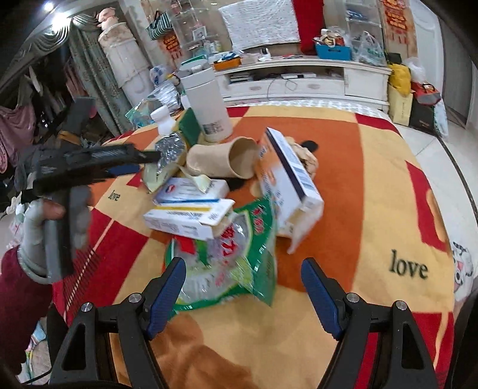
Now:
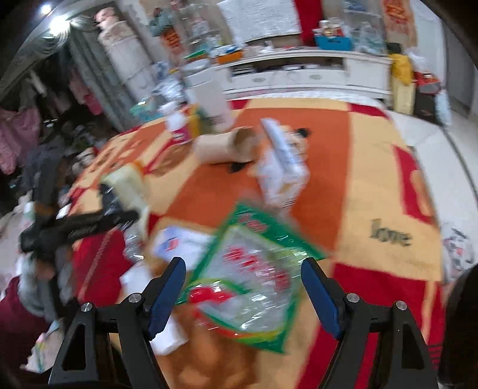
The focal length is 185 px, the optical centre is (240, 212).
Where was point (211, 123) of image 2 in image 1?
[206, 131]
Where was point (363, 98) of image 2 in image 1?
[369, 109]
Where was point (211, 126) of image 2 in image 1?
[206, 135]
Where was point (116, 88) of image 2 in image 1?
[113, 90]
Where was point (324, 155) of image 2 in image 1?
[335, 172]
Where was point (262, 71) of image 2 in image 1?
[259, 80]
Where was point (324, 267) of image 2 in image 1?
hidden
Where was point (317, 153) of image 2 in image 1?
[327, 169]
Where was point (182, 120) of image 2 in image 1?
[175, 126]
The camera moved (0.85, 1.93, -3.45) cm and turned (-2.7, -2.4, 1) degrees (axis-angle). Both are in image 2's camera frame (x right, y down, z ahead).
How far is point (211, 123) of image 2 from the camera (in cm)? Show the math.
Same point in image 1: (206, 131)
Lens distortion: too large to triangulate
Estimated depth ≈ 35.8 cm
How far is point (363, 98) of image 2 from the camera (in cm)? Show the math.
Same point in image 1: (369, 109)
Lens distortion: too large to triangulate
Estimated depth ≈ 31.4 cm
